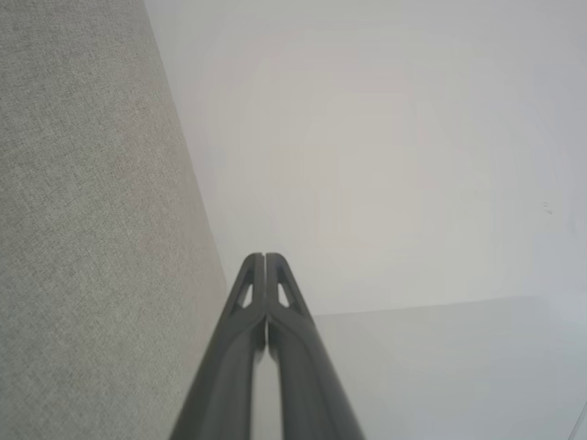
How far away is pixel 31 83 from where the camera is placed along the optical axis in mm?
171

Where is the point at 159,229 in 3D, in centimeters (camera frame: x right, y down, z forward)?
(-12.3, 0.9, 30.1)

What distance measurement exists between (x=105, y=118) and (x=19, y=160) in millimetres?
92

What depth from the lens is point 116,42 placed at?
275 mm

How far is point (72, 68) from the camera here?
207mm

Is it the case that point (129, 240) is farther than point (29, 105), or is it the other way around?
point (129, 240)

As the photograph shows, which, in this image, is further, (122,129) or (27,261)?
(122,129)

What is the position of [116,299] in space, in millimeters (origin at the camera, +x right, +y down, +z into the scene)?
(-122, 55, 225)

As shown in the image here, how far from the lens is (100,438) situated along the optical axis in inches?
8.03

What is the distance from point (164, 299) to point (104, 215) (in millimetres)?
104

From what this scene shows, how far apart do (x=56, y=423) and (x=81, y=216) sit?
0.382ft

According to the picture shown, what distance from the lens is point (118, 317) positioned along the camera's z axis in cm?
22.7

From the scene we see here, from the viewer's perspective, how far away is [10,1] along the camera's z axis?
0.16 m

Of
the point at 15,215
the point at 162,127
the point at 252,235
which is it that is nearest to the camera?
the point at 15,215

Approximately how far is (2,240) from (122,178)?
11.0 centimetres

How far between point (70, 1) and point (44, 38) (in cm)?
5.2

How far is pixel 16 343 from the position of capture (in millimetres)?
153

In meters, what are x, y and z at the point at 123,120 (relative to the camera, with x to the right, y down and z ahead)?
(-0.140, -0.082, 0.264)

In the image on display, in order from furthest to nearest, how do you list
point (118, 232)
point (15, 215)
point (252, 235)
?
point (252, 235) → point (118, 232) → point (15, 215)

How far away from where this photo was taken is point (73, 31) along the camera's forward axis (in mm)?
213

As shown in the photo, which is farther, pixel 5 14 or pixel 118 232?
pixel 118 232

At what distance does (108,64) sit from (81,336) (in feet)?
0.68

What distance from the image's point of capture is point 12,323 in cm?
15.2
